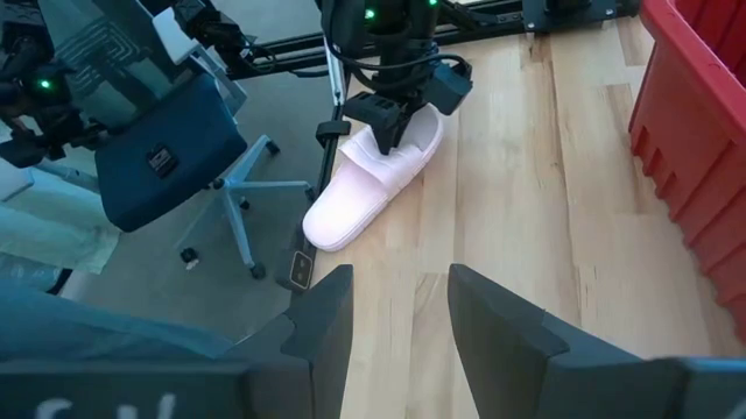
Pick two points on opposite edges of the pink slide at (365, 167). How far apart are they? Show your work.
Real size ≈ 10.1 cm
Endpoints: (342, 145), (394, 195)
Apparent size = sqrt((394 - 342)^2 + (195 - 145)^2) = 72 px
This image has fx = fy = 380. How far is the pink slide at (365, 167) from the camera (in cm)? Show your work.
Distance from the camera = focal length * real size / apparent size = 380 * 10.1 / 72 = 53.3 cm
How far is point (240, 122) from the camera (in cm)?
201.3
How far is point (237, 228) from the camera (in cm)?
149.4
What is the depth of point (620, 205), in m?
0.448
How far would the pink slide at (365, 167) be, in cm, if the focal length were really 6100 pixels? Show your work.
Distance from the camera = focal length * real size / apparent size = 6100 * 10.1 / 72 = 855.7 cm
